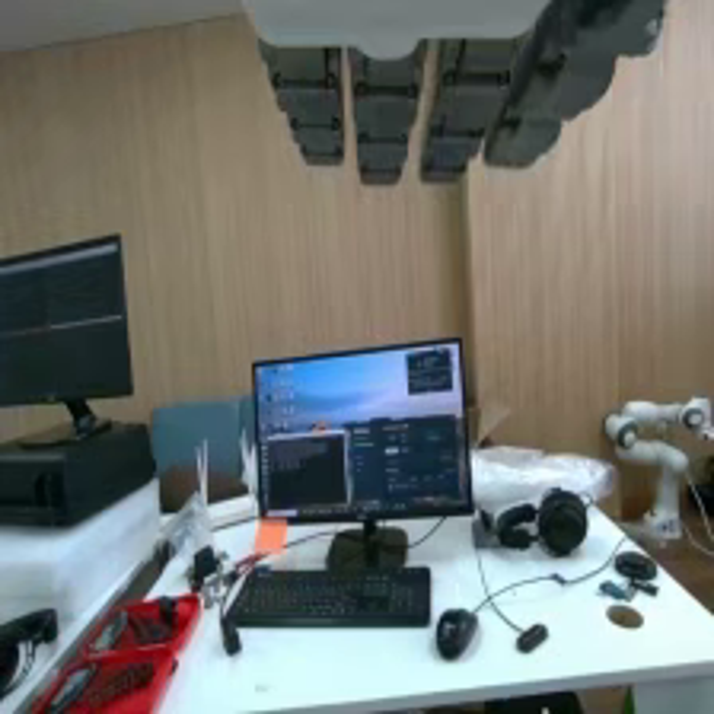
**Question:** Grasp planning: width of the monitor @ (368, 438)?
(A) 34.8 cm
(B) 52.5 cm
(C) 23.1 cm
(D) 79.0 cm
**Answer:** B

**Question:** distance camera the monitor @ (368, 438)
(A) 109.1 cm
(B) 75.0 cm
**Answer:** A

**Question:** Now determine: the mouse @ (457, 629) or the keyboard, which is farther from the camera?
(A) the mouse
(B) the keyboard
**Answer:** B

